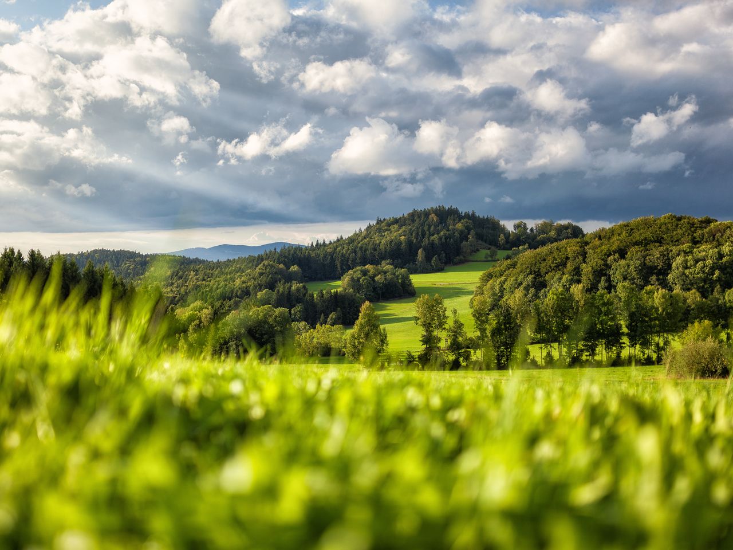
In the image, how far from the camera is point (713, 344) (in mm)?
44781

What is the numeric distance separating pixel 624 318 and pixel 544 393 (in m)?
78.7

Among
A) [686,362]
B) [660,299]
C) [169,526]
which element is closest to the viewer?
[169,526]

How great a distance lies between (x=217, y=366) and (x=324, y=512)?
312 cm

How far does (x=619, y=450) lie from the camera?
1.57 metres

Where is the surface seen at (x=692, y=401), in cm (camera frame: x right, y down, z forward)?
(235, 91, 339)

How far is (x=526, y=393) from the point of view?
2.99 metres

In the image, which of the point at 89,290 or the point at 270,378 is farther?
the point at 89,290

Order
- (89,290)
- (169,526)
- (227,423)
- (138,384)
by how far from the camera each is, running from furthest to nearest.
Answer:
(89,290), (138,384), (227,423), (169,526)

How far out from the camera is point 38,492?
3.89 feet

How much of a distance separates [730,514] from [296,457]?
1.31 meters

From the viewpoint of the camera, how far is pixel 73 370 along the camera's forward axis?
223cm

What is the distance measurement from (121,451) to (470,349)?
71.4m

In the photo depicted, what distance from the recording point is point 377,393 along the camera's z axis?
2367mm

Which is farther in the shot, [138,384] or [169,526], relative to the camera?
[138,384]

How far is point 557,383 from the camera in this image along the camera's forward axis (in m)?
4.06

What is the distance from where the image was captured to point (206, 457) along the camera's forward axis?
54.3 inches

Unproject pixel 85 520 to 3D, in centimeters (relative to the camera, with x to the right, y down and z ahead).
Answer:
(-55, 48, 92)

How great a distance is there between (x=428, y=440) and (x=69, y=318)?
309cm

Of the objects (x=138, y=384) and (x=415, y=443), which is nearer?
(x=415, y=443)

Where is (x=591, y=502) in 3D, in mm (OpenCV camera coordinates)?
(563, 569, 1176)

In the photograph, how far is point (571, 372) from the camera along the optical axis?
18.1ft

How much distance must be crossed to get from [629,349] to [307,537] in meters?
83.9
